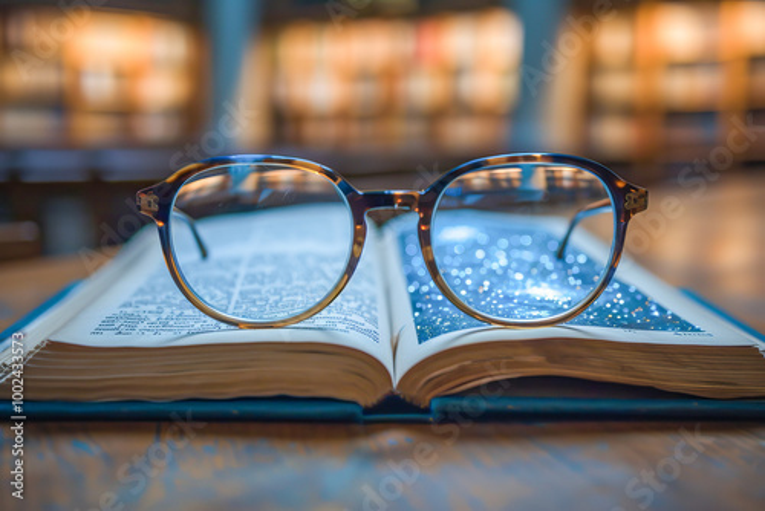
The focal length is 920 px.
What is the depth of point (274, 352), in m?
0.212
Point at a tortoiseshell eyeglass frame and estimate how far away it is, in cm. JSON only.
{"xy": [393, 199], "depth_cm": 25.3}
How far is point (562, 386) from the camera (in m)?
0.213
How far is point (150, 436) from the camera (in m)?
0.201
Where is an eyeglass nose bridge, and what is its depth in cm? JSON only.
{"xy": [390, 199], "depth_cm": 25.3}
